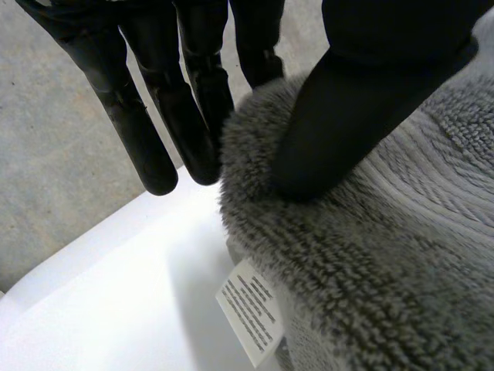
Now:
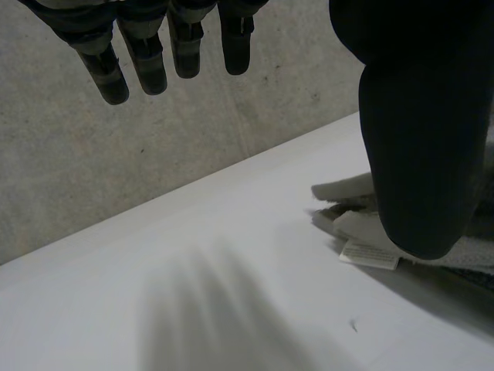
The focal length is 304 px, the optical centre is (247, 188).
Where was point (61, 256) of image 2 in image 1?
[98, 246]
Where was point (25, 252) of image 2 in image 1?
[55, 249]
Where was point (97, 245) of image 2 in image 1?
[141, 225]
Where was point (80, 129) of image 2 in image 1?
[83, 83]
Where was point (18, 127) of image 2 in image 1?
[3, 93]
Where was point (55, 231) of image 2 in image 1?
[83, 219]
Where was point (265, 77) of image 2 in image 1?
out of view
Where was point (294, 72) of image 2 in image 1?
out of view
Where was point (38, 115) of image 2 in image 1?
[26, 72]
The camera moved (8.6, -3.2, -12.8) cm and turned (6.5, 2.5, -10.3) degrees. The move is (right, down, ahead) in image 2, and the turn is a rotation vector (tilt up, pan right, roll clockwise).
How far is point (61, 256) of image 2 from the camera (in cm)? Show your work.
Same point in image 1: (98, 246)
Lens distortion: small
With the camera's turn undone = (98, 246) rotated by (-6.5, -2.5, 10.3) degrees = (66, 254)
Shift in x = 66 - 61 = 5 px, too small to triangulate
Depth by eye ≈ 49.5 cm
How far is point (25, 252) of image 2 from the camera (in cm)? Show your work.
Same point in image 1: (55, 249)
Lens distortion: small
With the camera's turn undone = (55, 249) rotated by (-6.5, -2.5, 10.3) degrees = (20, 249)
Shift in x = 20 - 25 = -5 px, too small to triangulate
Depth by eye ≈ 56.6 cm
